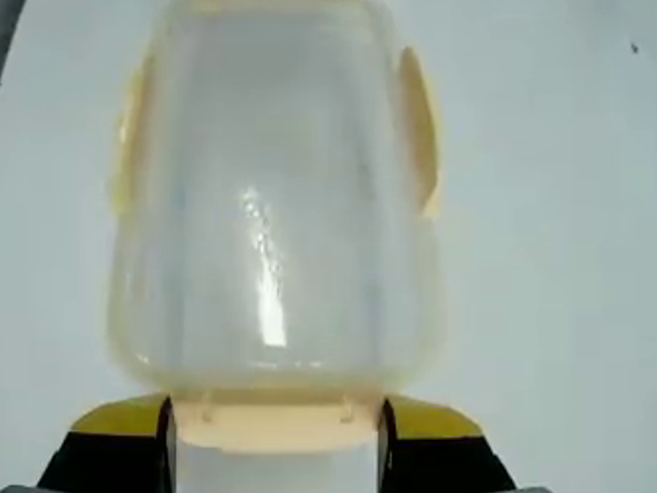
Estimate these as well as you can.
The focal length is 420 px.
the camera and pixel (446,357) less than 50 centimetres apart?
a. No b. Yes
b
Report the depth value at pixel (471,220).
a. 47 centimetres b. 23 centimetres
b
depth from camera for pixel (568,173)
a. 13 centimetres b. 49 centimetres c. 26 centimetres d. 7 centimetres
c
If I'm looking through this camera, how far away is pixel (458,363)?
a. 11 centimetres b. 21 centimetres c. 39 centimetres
b
